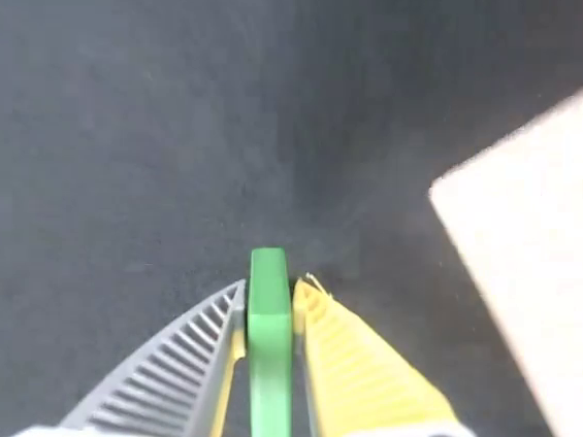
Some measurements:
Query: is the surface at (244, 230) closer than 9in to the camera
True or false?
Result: true
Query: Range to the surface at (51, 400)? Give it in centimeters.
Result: 21.4cm
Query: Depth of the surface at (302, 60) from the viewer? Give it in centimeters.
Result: 15.5cm
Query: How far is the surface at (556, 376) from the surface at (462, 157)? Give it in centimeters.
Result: 9.5cm
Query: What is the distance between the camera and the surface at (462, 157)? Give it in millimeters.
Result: 160mm
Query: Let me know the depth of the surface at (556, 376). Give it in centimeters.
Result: 17.9cm
